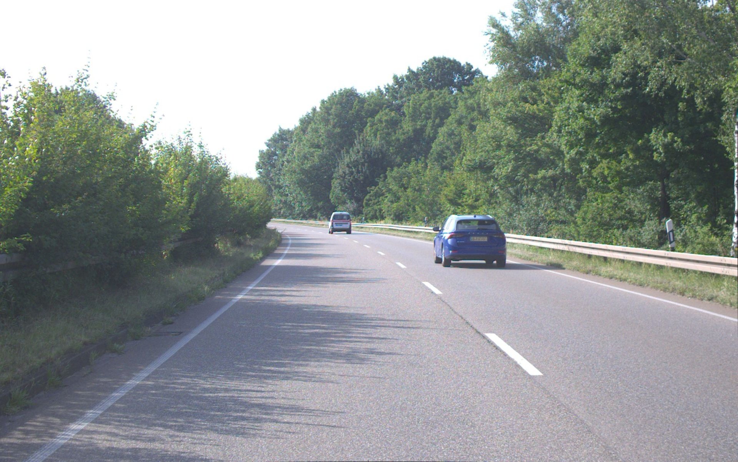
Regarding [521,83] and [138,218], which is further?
[521,83]

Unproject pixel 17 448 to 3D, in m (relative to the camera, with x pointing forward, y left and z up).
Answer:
(8.57, 2.27, -1.43)

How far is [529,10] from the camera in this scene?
60.6 m

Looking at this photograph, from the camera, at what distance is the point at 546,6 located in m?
60.3

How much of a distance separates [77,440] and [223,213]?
72.6 feet

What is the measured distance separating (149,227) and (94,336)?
5.68m

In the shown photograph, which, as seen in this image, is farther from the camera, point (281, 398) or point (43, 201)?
point (43, 201)

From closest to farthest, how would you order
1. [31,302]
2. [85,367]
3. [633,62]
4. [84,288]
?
[85,367]
[31,302]
[84,288]
[633,62]

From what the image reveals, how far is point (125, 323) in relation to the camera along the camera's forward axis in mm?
15448

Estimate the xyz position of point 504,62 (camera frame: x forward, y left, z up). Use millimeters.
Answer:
(58764, -6145, 7266)

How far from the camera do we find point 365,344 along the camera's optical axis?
15139 mm

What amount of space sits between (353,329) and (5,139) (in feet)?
17.4

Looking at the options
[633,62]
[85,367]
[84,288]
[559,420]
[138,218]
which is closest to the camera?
[559,420]

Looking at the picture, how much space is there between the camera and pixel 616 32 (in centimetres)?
3598

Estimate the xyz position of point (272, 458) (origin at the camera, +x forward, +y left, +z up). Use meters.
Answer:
(8.19, 0.59, -1.43)

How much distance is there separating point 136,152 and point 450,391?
8.62 metres

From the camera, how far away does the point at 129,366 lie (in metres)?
13.0

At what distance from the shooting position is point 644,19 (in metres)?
36.3

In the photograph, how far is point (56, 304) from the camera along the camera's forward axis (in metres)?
16.1

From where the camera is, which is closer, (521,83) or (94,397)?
(94,397)

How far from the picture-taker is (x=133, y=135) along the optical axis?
2027 cm

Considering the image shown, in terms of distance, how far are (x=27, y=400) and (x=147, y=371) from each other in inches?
98.3

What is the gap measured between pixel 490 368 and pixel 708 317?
7248 mm
